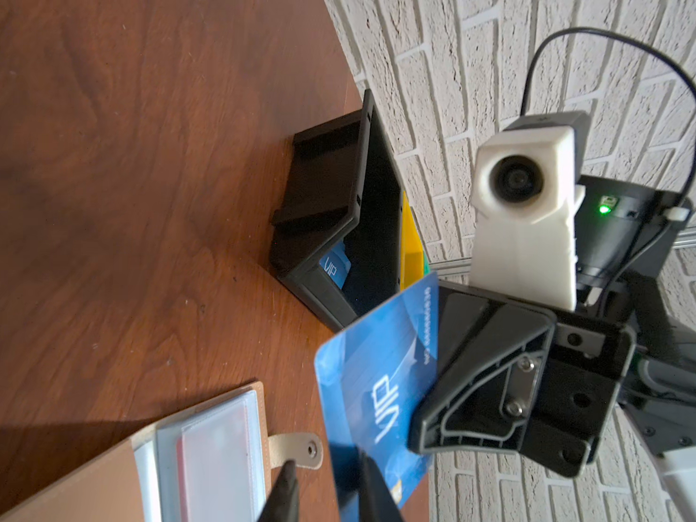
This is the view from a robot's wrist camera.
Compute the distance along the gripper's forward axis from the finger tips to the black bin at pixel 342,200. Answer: Around 6.9 in
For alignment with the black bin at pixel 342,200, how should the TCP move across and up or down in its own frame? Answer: 0.3 in to the right; 1.4 in up
